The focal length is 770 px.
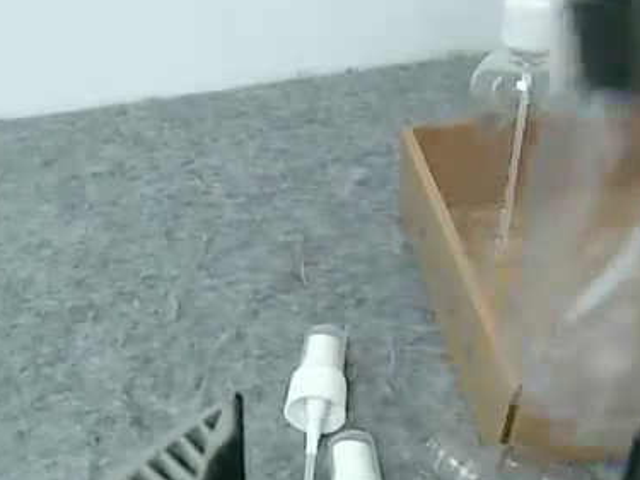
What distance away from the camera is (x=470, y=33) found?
46.7 centimetres

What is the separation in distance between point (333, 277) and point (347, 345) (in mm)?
36

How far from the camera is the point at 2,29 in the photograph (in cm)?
41.4

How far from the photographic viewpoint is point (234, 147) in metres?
0.39

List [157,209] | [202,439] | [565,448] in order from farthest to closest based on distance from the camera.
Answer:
[157,209] → [565,448] → [202,439]

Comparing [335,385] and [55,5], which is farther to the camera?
[55,5]

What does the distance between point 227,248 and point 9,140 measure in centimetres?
14.9

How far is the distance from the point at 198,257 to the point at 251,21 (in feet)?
0.56

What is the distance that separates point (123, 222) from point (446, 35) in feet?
0.76

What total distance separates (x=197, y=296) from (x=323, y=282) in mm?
52

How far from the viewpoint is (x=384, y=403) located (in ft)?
0.89

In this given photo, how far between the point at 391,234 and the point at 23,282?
0.512 feet

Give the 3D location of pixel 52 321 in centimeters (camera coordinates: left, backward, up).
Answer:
(10.6, -30.5, -3.3)

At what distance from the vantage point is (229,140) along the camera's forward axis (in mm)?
391

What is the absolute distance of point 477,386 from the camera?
10.21 inches

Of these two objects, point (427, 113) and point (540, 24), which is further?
point (427, 113)

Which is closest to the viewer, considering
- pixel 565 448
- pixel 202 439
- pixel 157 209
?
pixel 202 439

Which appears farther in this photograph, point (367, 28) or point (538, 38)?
point (367, 28)

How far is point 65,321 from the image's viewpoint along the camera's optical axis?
305 millimetres

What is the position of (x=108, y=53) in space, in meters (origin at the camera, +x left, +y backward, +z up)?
(0.116, -0.431, 0.101)

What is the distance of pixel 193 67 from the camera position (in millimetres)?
444

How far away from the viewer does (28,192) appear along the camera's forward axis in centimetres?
36.7

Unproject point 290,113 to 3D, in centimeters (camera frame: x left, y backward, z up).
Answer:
(1.5, -40.7, 6.6)
